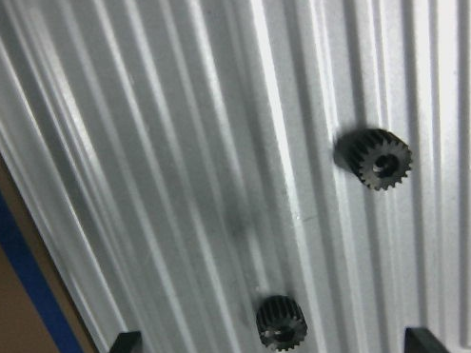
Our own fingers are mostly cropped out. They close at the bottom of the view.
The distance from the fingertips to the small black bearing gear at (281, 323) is 3.1 cm.
